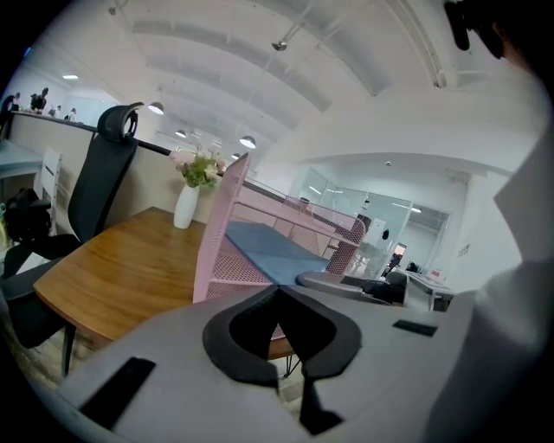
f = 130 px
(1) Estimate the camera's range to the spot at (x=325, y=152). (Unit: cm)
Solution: 233.4 centimeters.
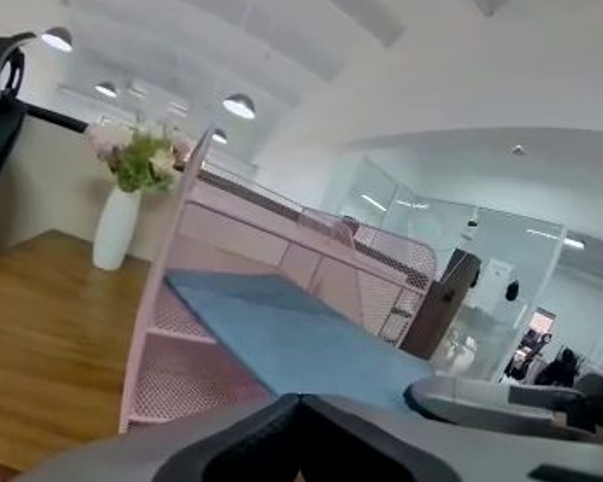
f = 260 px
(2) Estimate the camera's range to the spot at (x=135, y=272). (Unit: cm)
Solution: 53.9 centimeters.
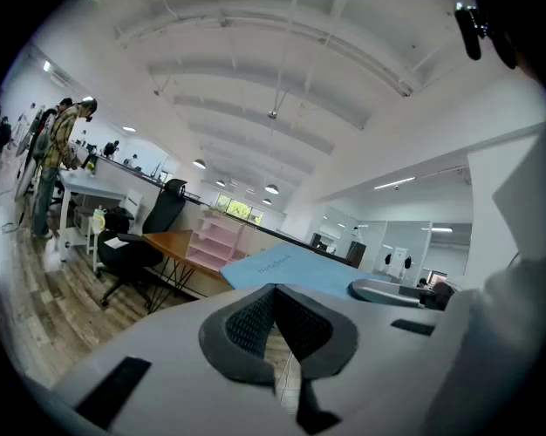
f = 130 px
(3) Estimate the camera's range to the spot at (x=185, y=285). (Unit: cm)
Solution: 113.3 centimeters.
